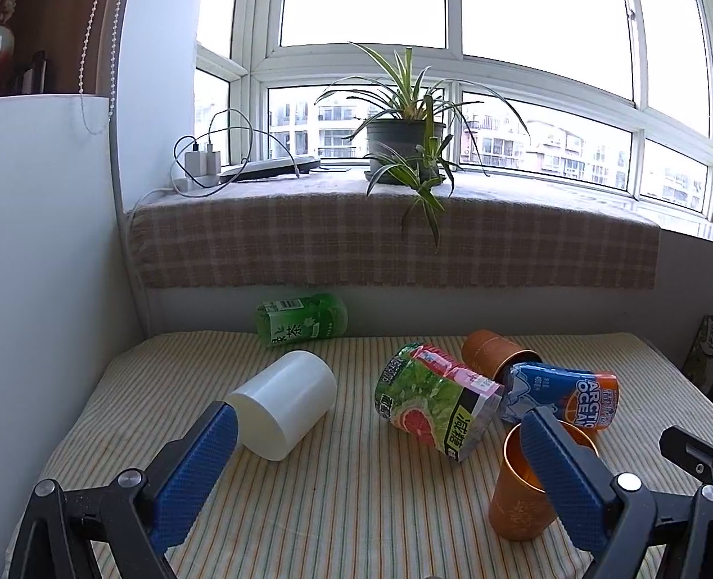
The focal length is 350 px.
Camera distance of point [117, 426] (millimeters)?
288 mm.
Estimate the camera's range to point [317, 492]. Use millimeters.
248 mm.
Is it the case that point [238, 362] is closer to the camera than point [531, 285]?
Yep.
